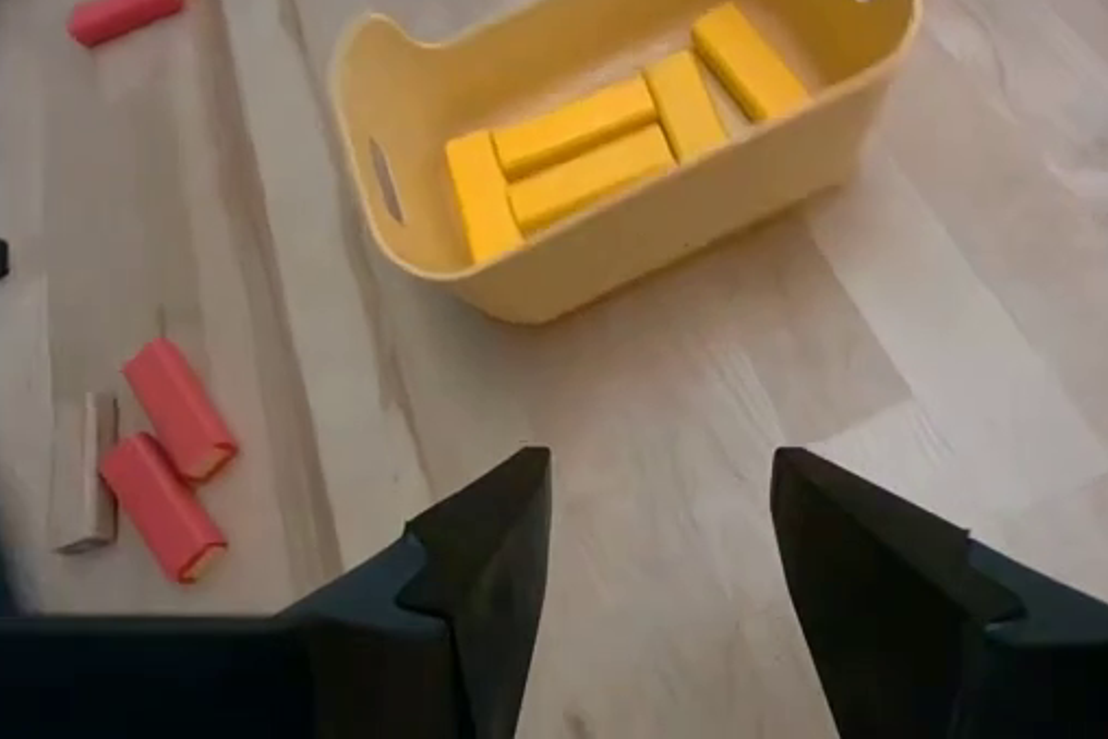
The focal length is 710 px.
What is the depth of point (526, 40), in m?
0.321
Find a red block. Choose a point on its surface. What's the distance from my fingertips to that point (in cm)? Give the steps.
Where the fingertips would meet: at (668, 469), depth ≈ 10.9 cm
Red block: at (184, 535), depth ≈ 29.8 cm
Forward = object depth - fingertip depth = 29.8 - 10.9 = 18.9 cm
Right of the fingertips ≈ -18.8 cm
Down from the fingertips ≈ 6.1 cm
Distance = √(forward² + right² + down²) = √(18.9² + (-18.8)² + 6.1²) = 27.3 cm
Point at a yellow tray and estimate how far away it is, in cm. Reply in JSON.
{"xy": [419, 94], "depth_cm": 31.8}
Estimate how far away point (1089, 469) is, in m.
0.234
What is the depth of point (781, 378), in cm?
27.2
